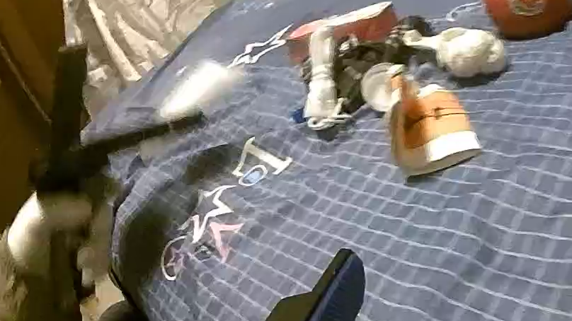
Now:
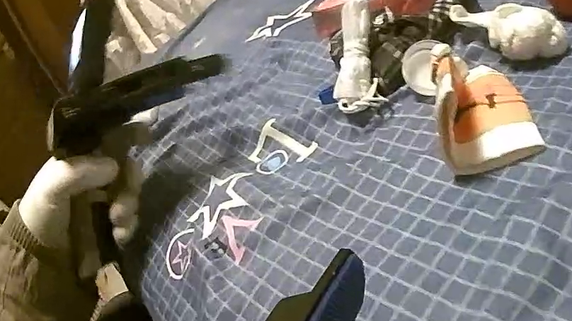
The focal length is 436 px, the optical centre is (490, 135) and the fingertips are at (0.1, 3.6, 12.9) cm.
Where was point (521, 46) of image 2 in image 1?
[463, 65]
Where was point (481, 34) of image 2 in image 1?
[431, 56]
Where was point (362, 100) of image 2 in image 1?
[328, 118]
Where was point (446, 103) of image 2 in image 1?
[394, 115]
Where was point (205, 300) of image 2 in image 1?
[196, 294]
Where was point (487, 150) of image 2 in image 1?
[432, 155]
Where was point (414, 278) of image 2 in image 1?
[369, 262]
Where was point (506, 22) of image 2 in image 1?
[451, 45]
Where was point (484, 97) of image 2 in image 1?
[432, 111]
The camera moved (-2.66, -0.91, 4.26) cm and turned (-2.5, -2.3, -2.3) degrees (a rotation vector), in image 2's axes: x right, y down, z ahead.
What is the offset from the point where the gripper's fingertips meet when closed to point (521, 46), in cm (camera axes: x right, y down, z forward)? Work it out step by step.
In image 1: (463, 65)
Lens distortion: small
Without the rotation = (463, 65) rotated by (2.5, 2.3, 2.3) degrees = (484, 45)
Shift in x = 484 - 521 = -37 px
Pixels from centre = 484 - 490 = -6 px
Depth = (focal length * move right - pixels from centre * move ahead) / shift = (436 * (-2.66) - (-6) * 4.26) / (-37) = (-1159.76 - (-25.56)) / (-37) = -1134.2 / (-37) = 30.7 cm
Right of the camera ~ 2.2 cm
Down from the camera ~ -6.4 cm
From the fingertips = (right, down, depth) - fingertips = (2.2, -6.4, 30.7) - (0.1, 3.6, 12.9) = (2.1, -10.0, 17.8) cm
Would the fingertips close on that exact spot? no
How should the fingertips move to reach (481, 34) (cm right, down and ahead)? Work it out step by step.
In image 1: (431, 56)
Lens distortion: small
Without the rotation = (431, 56) rotated by (2.5, 2.3, 2.3) degrees = (452, 35)
Shift in x = 452 - 481 = -29 px
Pixels from centre = 452 - 490 = -38 px
Depth = (focal length * move right - pixels from centre * move ahead) / shift = (436 * (-2.66) - (-38) * 4.26) / (-29) = (-1159.76 - (-161.88)) / (-29) = -997.88 / (-29) = 34.4 cm
Right of the camera = (x - centre x) * depth / focal length = (481 - 490) * 34.4 / 436 = -0.7 cm
Down from the camera = (y - centre y) * depth / focal length = (34 - 135) * 34.4 / 436 = -8.0 cm
From the fingertips = (right, down, depth) - fingertips = (-0.7, -8.0, 34.4) - (0.1, 3.6, 12.9) = (-0.8, -11.6, 21.5) cm
Would the fingertips close on that exact spot? no
